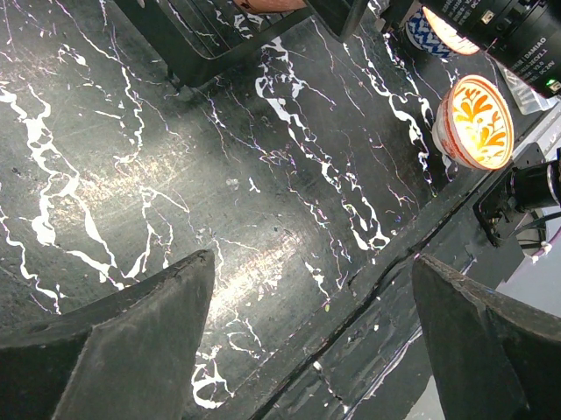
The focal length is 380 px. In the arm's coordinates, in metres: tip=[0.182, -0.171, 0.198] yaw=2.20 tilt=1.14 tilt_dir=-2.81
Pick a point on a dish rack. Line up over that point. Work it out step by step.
Dish rack: at (202, 32)
Going straight down, the gripper lands at: (190, 269)
Offset right in the picture ≈ -0.003 m
Offset up in the picture ≈ 0.210 m
Picture right, in the arm's axes = (cos(yaw), sin(yaw)) = (cos(2.20), sin(2.20)) = (-0.589, 0.808)
Picture up, in the arm's axes = (-sin(yaw), cos(yaw)) = (-0.808, -0.589)
Move = offset right × picture right + offset up × picture up = -0.003 × (-0.589, 0.808) + 0.210 × (-0.808, -0.589) = (-0.168, -0.126) m
Target = tip + move = (0.182, -0.171) + (-0.168, -0.126) = (0.014, -0.297) m
Length of the move = √((-0.168)² + (-0.126)²) = 0.210 m
Lined up before the move (within 0.02 m)? 0.210 ≥ 0.02, so no
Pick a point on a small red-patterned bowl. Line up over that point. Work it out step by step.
Small red-patterned bowl: at (472, 129)
Going straight down, the gripper lands at: (190, 269)
Offset right in the picture ≈ 0.342 m
Offset up in the picture ≈ 0.186 m
Picture right, in the arm's axes = (cos(yaw), sin(yaw)) = (cos(2.20), sin(2.20)) = (-0.589, 0.808)
Picture up, in the arm's axes = (-sin(yaw), cos(yaw)) = (-0.808, -0.589)
Move = offset right × picture right + offset up × picture up = 0.342 × (-0.589, 0.808) + 0.186 × (-0.808, -0.589) = (-0.352, 0.167) m
Target = tip + move = (0.182, -0.171) + (-0.352, 0.167) = (-0.170, -0.004) m
Length of the move = √((-0.352)² + 0.167²) = 0.390 m
Lined up before the move (within 0.02 m)? 0.390 ≥ 0.02, so no
